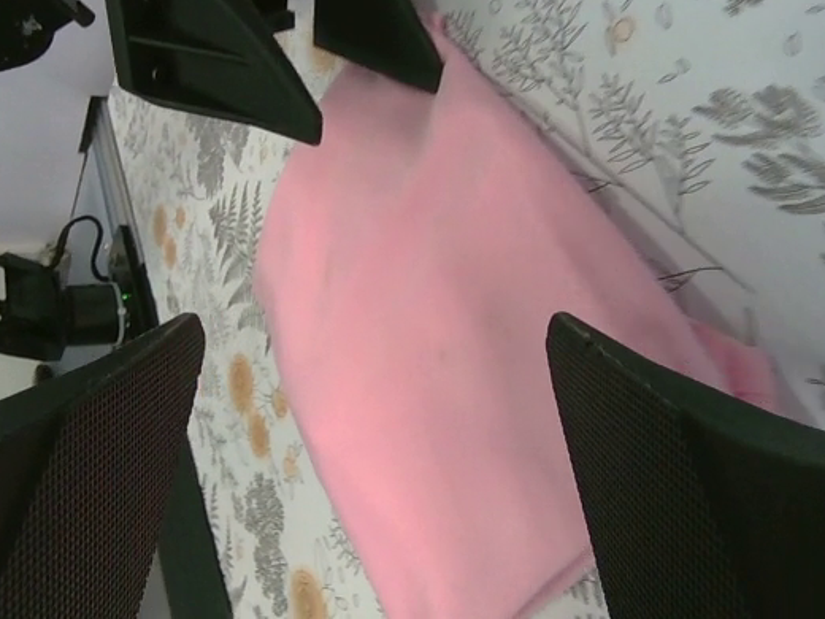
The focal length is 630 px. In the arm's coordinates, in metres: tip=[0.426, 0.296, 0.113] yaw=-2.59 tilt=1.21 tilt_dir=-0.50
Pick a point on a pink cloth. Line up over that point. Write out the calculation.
Pink cloth: pixel (430, 237)
Going straight down, the gripper lands at: (609, 316)
Gap right in the image ≈ -0.067 m
Gap up in the image ≈ 0.030 m
Image right, in the arm's axes = (cos(yaw), sin(yaw)) = (cos(-2.59), sin(-2.59)) = (-0.852, -0.524)
Image up, in the arm's axes = (-sin(yaw), cos(yaw)) = (0.524, -0.852)
Move = gap right * image right + gap up * image up = -0.067 * (-0.852, -0.524) + 0.030 * (0.524, -0.852) = (0.073, 0.010) m
Target = tip + move = (0.426, 0.296) + (0.073, 0.010) = (0.499, 0.306) m
Distance to move = sqrt(0.073^2 + 0.010^2) = 0.074 m
Lined up before moving (within 0.02 m)? 0.074 >= 0.02, so no
